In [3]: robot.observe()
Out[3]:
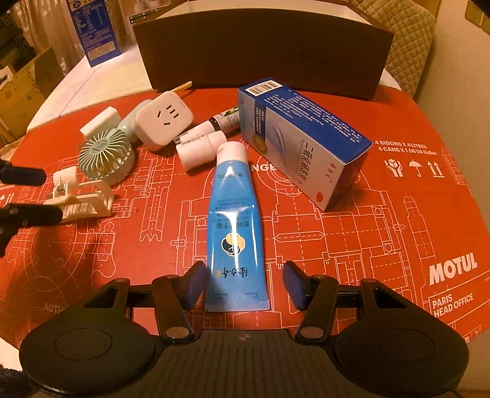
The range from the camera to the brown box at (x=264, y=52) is 0.237 m.
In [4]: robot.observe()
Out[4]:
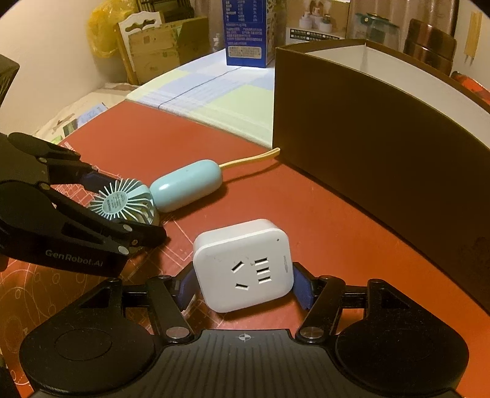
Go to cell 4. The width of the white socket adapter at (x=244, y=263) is 0.050 m.
